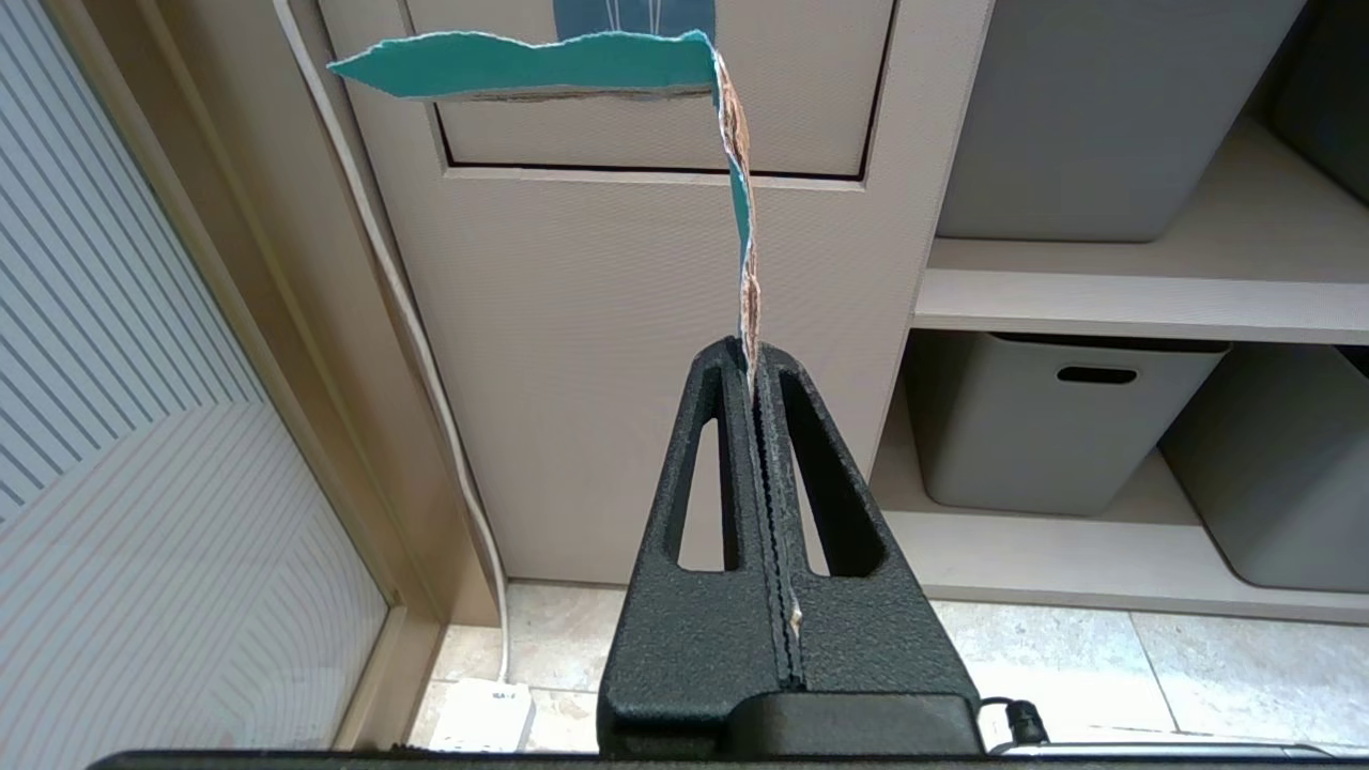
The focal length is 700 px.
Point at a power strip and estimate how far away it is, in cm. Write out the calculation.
Position in the image: (487, 709)
Edges: (440, 714), (531, 716)
Apparent size = √((531 − 440)² + (716 − 714)²) = 91 px
True size ≈ 10.6 cm
Distance from the camera = focal length × true size ÷ apparent size = 700 × 10.6 ÷ 91 = 81.5 cm
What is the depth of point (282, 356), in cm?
52.6
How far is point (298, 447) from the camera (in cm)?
58.2
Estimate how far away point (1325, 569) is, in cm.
78.3
